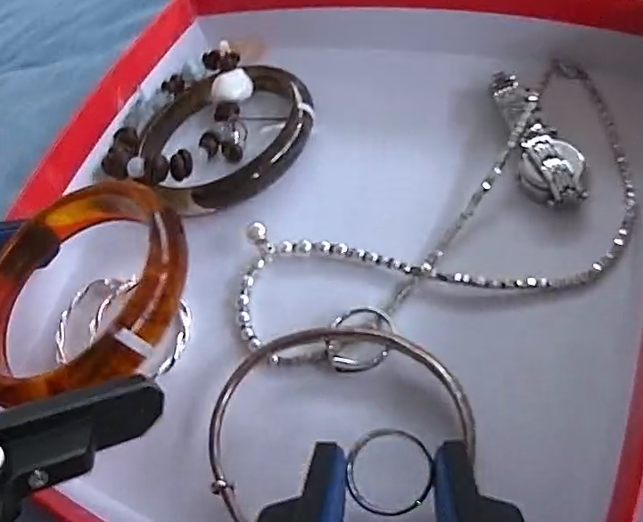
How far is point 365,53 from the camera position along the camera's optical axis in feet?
0.718

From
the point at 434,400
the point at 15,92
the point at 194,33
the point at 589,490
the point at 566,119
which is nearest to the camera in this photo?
the point at 589,490

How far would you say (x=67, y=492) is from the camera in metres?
0.147

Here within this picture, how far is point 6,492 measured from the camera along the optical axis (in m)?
0.089

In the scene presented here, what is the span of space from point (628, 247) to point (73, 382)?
15.3cm

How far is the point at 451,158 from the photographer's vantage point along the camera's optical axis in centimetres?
17.8

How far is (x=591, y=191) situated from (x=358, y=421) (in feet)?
0.326

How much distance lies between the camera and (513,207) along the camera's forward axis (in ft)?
0.527

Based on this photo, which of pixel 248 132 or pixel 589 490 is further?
pixel 248 132

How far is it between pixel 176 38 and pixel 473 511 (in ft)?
0.750

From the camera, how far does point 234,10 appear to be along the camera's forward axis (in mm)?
229

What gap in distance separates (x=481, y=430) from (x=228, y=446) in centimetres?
6.8

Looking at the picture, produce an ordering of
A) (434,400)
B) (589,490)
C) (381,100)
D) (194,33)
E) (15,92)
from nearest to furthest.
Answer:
(589,490) < (434,400) < (381,100) < (194,33) < (15,92)

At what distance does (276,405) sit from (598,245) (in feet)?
0.339

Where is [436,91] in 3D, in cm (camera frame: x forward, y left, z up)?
(19.7, -4.2, 6.5)

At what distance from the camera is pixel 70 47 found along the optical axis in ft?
1.008

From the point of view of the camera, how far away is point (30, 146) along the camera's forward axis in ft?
0.813

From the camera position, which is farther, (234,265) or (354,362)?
(234,265)

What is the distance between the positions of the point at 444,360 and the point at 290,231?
0.068m

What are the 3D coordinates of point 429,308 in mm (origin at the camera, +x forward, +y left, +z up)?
(151, -30, -13)

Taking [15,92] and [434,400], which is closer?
[434,400]

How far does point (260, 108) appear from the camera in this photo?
0.217m

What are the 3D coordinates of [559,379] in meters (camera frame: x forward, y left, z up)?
(0.128, -0.060, -0.030)
